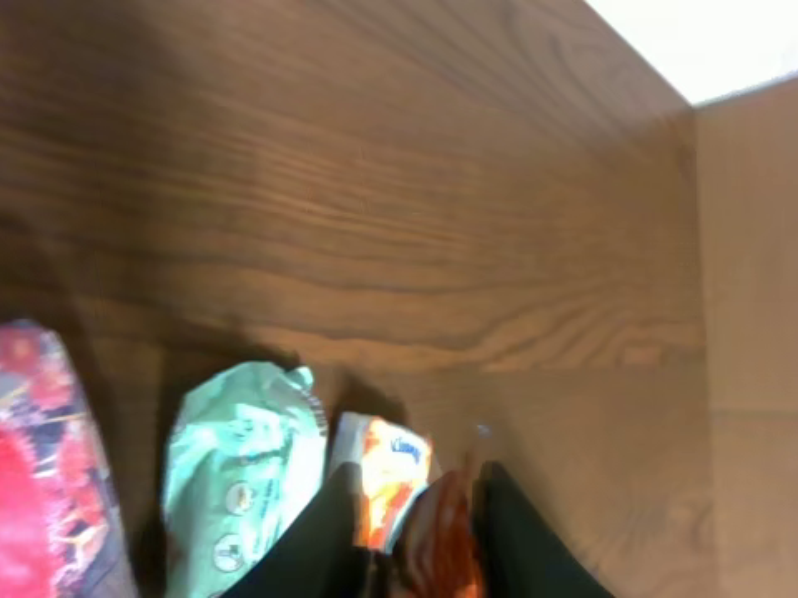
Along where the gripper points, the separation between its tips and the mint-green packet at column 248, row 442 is 8.4 cm.
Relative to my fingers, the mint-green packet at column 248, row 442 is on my left.
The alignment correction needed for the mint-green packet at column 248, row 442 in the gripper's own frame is 6.1 cm to the left and 6.2 cm down.
